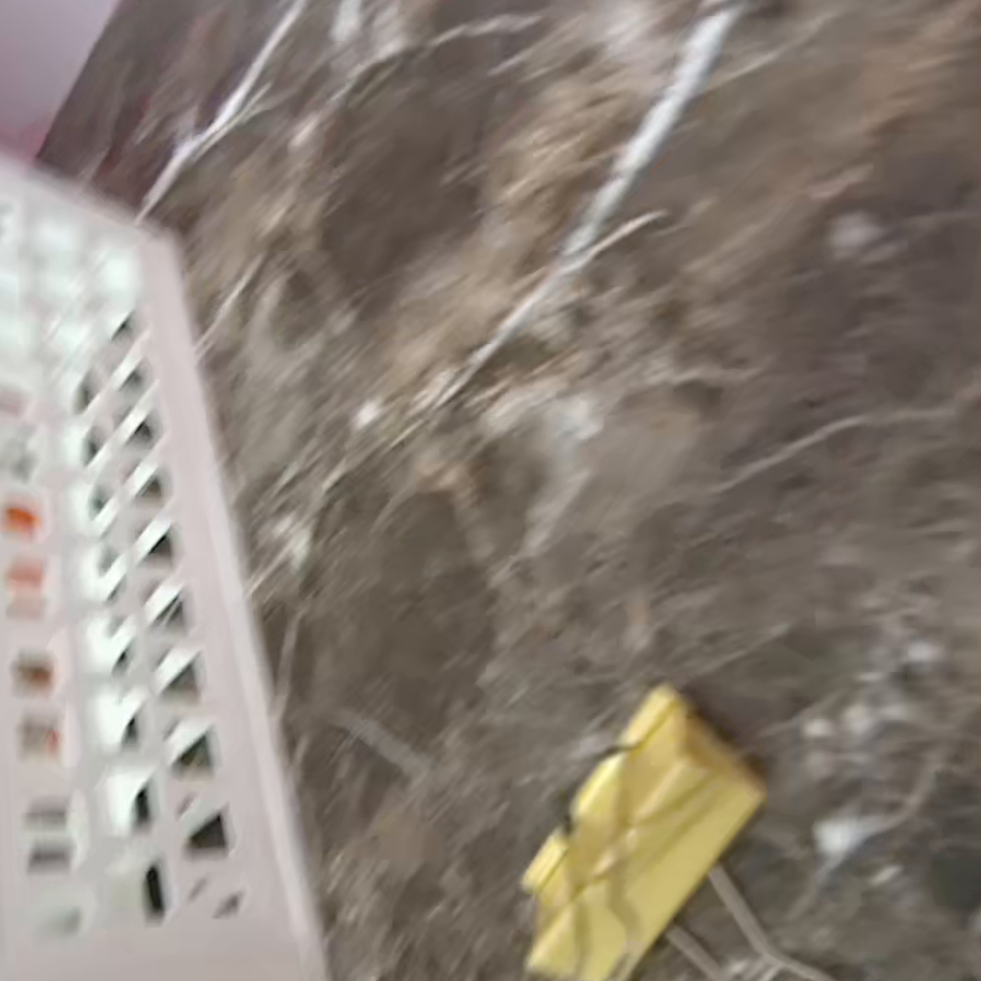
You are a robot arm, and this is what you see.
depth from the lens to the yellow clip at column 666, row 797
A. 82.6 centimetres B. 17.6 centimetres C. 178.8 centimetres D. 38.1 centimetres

B. 17.6 centimetres

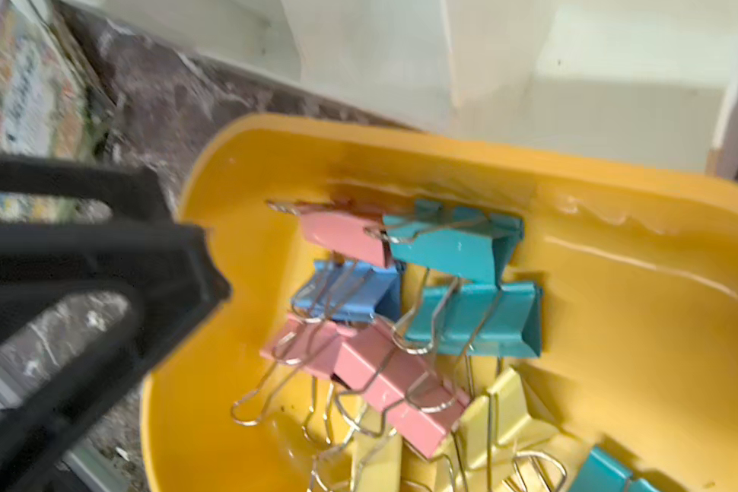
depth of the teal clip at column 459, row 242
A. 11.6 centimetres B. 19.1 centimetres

B. 19.1 centimetres

